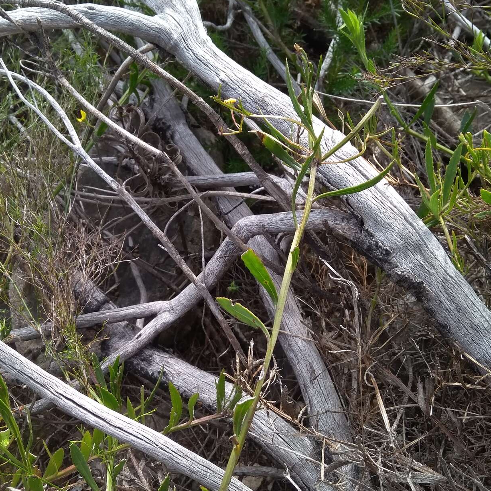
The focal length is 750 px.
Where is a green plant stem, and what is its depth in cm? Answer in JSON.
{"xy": [250, 413], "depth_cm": 47.6}
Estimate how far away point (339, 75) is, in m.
0.849
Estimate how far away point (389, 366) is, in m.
0.747
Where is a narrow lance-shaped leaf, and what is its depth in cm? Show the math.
Position in the image: (357, 185)
Opposite edges: (317, 200), (393, 164)
Size in pixels = sqrt((393 - 317)^2 + (200 - 164)^2) = 84 px
Physical size: about 6.2 cm
Distance = focal length * physical size / size in pixels = 750 * 6.2 / 84 = 55.4 cm
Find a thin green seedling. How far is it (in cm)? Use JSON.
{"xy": [252, 319], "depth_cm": 49.9}
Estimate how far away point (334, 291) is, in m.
0.770
